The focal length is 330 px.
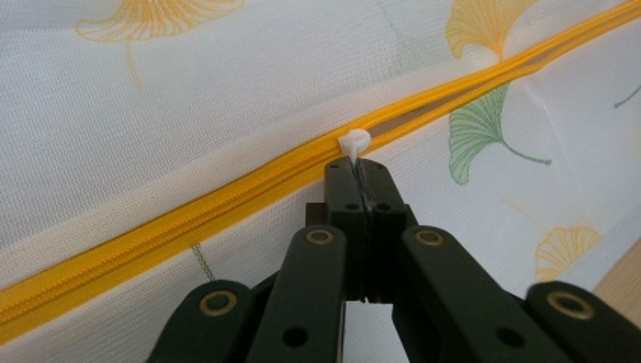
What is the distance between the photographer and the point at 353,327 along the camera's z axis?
123 mm

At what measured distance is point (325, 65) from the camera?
13.7cm

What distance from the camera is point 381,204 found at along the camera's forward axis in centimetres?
8.4

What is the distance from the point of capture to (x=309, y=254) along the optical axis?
0.223 feet

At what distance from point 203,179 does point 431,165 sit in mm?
102

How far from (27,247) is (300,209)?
8.6 cm

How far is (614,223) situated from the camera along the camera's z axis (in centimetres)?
18.8

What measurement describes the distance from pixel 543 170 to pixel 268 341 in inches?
7.14

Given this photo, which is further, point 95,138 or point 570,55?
point 570,55

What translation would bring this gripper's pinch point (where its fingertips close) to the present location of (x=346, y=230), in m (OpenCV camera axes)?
(-0.003, 0.010, -0.030)

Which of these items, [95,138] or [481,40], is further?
[481,40]

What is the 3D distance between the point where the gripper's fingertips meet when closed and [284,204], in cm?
2.3

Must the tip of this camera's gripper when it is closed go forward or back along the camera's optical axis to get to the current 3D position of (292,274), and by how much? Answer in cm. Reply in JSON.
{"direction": "back", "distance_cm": 4.9}

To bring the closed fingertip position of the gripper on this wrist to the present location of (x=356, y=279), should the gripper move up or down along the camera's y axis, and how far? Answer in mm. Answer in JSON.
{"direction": "down", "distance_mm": 22}

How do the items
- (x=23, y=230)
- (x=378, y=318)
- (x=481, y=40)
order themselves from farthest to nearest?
1. (x=481, y=40)
2. (x=378, y=318)
3. (x=23, y=230)

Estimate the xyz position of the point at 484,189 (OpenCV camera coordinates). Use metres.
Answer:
(0.081, 0.004, 0.162)

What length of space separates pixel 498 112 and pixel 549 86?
41mm

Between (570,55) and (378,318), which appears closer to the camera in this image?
(378,318)

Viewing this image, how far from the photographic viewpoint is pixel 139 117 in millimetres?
114

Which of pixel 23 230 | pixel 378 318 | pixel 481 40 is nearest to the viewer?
pixel 23 230

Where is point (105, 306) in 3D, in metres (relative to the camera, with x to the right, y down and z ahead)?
(-0.071, 0.041, 0.107)

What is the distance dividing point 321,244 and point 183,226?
6.6cm

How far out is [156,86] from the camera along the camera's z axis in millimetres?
117

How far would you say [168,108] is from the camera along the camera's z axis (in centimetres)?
11.7

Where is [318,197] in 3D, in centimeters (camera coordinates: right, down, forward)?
(-0.1, 0.6, 12.1)

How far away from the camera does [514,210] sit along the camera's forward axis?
0.167 meters
